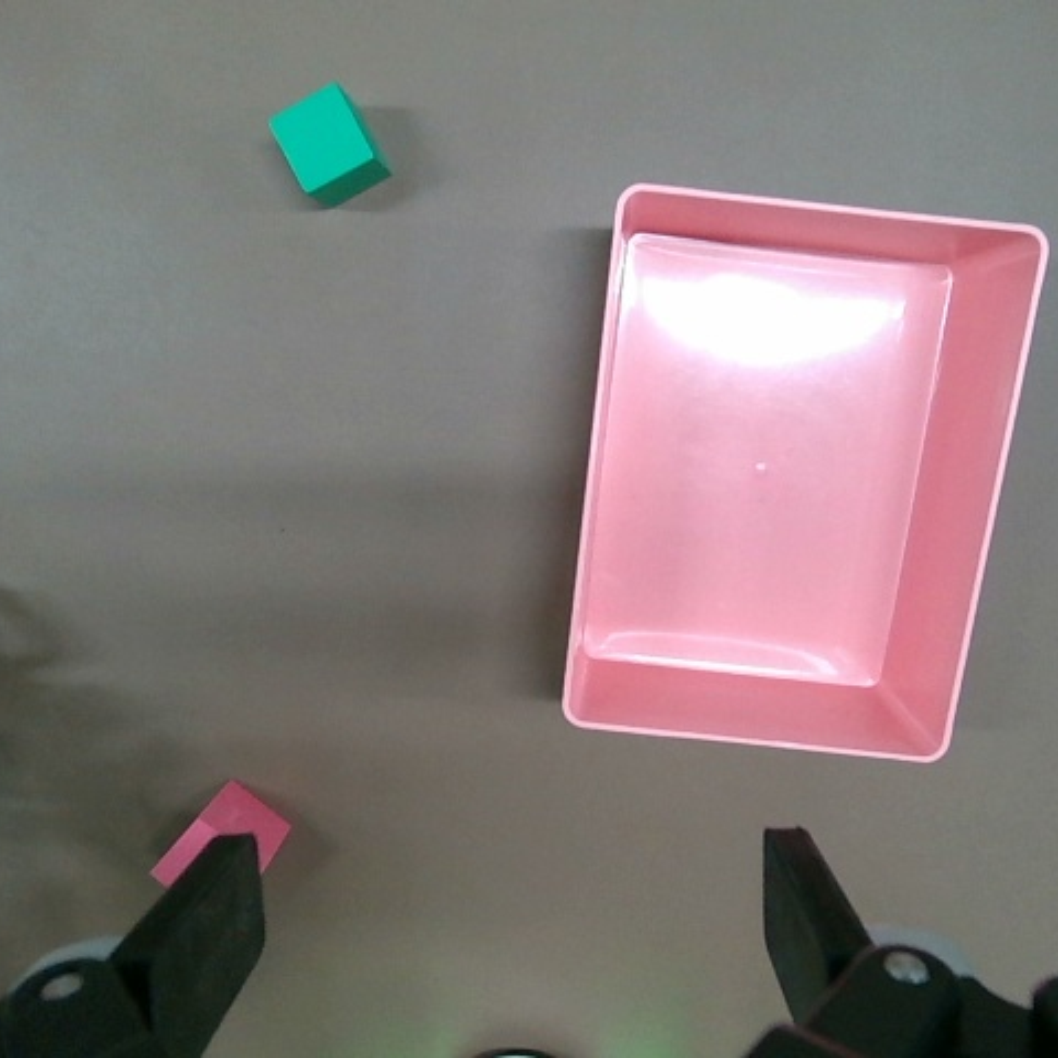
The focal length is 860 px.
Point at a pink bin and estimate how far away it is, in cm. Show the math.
Position in the image: (988, 483)
Endpoints: (774, 747), (833, 205)
Apparent span = sqrt((833 - 774)**2 + (747 - 205)**2) = 545 px
True span ~ 32.8 cm
Distance = focal length * true span / apparent span = 860 * 32.8 / 545 = 51.8 cm
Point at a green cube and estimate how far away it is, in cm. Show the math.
Position in the image: (327, 144)
Endpoints: (289, 168), (366, 126)
Apparent span = sqrt((366 - 289)**2 + (168 - 126)**2) = 88 px
True span ~ 5.5 cm
Distance = focal length * true span / apparent span = 860 * 5.5 / 88 = 53.8 cm
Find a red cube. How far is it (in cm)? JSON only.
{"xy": [236, 805], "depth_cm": 63.8}
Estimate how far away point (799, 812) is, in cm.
65.0
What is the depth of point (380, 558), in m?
0.619
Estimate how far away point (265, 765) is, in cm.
65.5
